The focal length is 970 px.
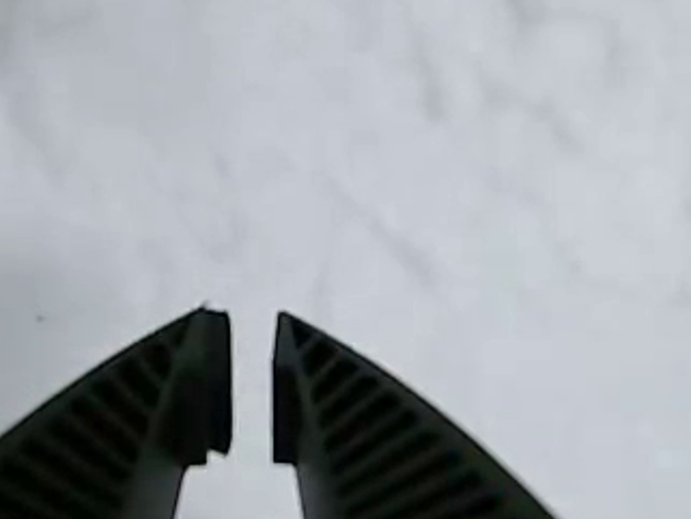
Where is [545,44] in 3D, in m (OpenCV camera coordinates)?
(0.035, -0.037, 0.169)

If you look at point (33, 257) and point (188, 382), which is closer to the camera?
point (188, 382)

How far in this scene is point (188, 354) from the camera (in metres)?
0.121

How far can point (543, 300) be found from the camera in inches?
8.01

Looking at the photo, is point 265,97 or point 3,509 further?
point 265,97

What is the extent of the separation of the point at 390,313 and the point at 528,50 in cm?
6.2

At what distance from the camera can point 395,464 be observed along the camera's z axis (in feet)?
0.337

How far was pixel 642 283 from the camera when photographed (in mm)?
203

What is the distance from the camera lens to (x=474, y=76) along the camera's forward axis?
172 mm

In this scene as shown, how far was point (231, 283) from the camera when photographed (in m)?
0.195

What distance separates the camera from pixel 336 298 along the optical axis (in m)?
0.199

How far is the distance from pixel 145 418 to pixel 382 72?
0.084 meters

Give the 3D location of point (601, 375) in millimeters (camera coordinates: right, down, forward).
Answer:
(55, 25, 217)

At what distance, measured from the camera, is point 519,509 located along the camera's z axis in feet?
0.316

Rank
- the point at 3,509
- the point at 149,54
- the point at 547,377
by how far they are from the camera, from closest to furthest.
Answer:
the point at 3,509 → the point at 149,54 → the point at 547,377

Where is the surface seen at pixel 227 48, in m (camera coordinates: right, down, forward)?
(-0.020, -0.036, 0.165)

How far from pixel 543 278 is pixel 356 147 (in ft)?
0.163

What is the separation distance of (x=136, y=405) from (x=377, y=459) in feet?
0.095

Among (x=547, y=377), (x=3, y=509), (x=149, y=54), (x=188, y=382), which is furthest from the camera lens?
(x=547, y=377)

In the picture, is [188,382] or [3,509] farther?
[188,382]

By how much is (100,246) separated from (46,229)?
0.035 feet

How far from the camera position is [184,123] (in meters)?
0.173

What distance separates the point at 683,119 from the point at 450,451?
102 mm
